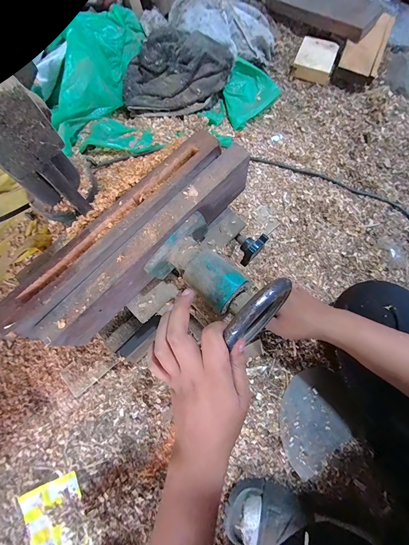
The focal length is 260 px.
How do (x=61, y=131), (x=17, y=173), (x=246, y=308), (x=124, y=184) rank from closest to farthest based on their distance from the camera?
(x=17, y=173), (x=246, y=308), (x=124, y=184), (x=61, y=131)

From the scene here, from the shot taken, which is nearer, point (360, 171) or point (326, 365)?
point (326, 365)

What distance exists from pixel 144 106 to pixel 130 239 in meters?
0.406

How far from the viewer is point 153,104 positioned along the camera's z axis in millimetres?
573

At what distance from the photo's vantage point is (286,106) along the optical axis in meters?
0.713

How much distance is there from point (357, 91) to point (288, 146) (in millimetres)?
301

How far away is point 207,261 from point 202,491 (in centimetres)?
23.5

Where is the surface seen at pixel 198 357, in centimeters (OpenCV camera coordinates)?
(-0.6, 8.6, 26.7)

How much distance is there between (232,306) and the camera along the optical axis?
30.4cm

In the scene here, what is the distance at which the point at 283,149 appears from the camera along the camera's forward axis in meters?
0.633

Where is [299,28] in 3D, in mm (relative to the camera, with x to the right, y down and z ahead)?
(286, -732, 795)

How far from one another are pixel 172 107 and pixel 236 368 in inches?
22.09

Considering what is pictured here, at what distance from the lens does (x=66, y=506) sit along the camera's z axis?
1.550 feet

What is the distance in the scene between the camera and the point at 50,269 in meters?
0.301

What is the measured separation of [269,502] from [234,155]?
22.41 inches

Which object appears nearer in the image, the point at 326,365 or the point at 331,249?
the point at 326,365

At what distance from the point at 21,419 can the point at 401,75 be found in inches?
48.29

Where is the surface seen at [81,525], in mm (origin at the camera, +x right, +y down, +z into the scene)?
(-217, 445, 466)

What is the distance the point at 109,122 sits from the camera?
1.708 ft

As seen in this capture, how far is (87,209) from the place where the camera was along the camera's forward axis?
0.866 feet

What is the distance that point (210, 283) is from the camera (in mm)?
306

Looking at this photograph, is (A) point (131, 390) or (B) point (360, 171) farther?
(B) point (360, 171)

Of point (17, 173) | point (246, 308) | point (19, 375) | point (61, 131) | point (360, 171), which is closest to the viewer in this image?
point (17, 173)
